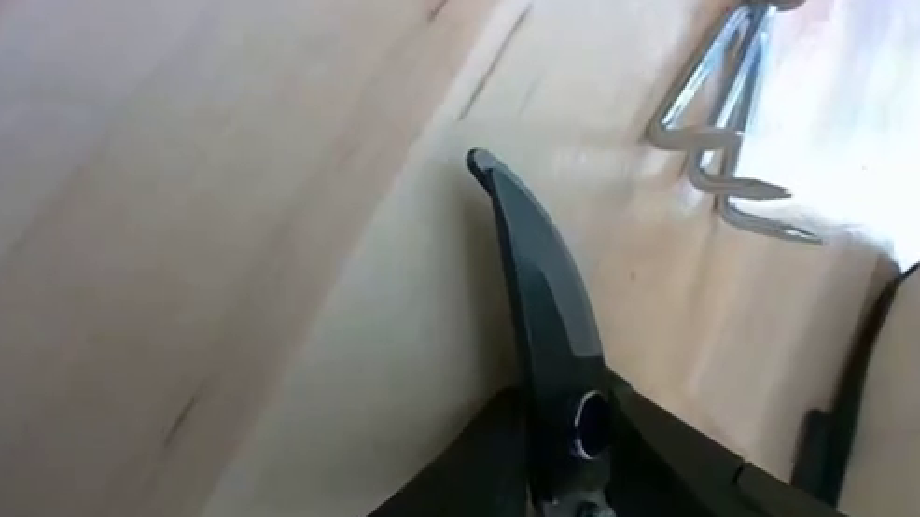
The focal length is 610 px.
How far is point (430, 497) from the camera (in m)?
0.07
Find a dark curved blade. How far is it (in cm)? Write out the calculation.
Location: (557, 342)
Opposite edges: (520, 182), (578, 471)
Apparent size = sqrt((578 - 520)**2 + (471 - 182)**2) = 295 px
True size ~ 4.7 cm
Depth = focal length * true size / apparent size = 610 * 4.7 / 295 = 9.7 cm
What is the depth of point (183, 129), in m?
0.07
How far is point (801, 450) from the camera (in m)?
0.19
